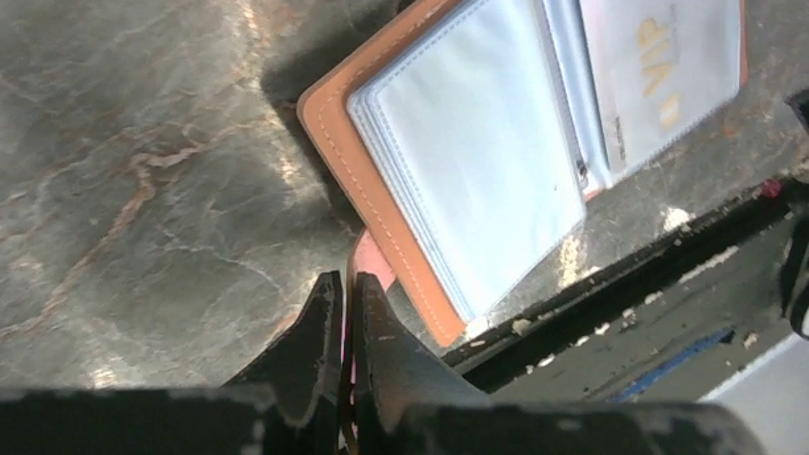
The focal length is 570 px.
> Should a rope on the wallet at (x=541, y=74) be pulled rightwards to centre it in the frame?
no
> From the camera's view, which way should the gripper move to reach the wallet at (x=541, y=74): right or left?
right
